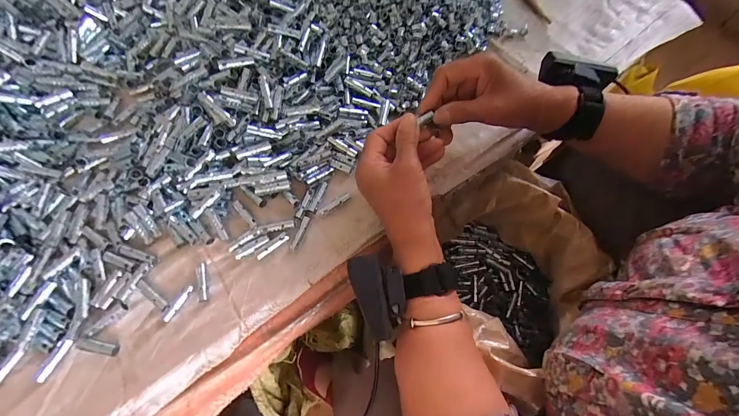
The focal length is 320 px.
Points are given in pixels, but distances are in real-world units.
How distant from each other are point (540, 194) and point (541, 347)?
0.798 ft

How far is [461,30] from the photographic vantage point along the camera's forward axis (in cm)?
44.6

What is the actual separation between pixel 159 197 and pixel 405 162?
0.273 m

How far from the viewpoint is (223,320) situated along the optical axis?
31.7 centimetres

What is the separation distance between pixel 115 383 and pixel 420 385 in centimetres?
28.4

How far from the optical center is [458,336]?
10.54 inches

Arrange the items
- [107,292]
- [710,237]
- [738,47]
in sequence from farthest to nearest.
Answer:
[738,47] → [107,292] → [710,237]

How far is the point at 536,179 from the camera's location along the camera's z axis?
462 mm

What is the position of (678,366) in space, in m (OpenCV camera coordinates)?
(0.183, 0.094, 0.190)

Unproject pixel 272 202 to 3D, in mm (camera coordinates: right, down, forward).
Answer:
(-110, -7, 365)

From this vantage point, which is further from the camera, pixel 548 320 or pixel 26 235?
pixel 548 320

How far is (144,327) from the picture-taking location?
0.321 meters

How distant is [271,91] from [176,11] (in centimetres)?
17.1

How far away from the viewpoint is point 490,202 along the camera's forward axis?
460 mm

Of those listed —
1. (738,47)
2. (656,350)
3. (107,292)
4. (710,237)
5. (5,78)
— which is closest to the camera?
(656,350)

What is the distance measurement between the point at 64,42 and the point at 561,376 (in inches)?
25.25

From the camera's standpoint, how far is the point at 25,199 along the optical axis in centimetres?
35.1

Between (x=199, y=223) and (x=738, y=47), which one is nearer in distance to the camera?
(x=199, y=223)

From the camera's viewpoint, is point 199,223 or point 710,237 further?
point 199,223

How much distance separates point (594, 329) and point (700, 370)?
0.085 meters

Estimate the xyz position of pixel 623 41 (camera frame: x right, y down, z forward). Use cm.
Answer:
(34.7, -22.8, 44.0)

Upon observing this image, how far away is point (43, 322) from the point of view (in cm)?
31.2

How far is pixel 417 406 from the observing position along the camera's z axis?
0.249 m
